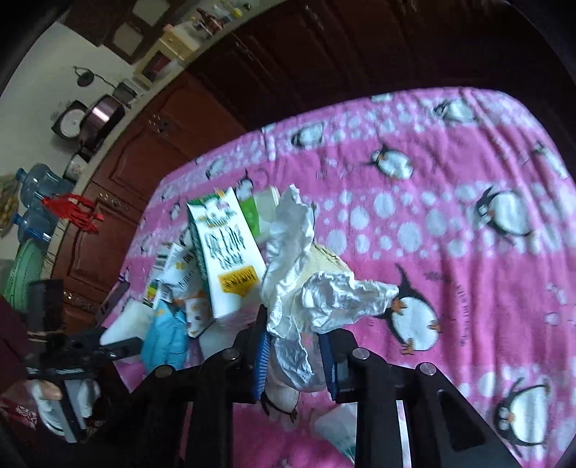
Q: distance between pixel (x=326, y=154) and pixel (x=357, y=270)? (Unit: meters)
0.144 meters.
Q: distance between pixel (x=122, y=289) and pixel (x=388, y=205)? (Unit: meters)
0.567 meters.
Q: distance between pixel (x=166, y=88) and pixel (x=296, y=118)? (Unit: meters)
1.073 meters.
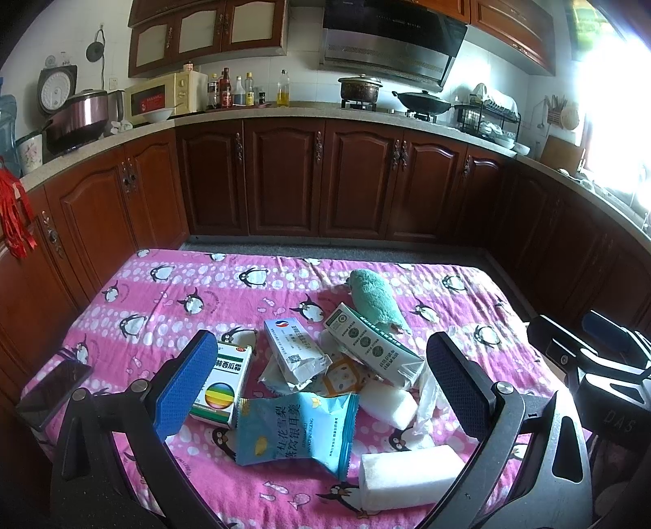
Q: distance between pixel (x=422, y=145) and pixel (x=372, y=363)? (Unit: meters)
1.265 meters.
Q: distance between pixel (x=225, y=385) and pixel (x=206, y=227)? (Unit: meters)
1.330 meters.
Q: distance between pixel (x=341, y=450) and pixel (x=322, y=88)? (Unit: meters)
1.827 meters.
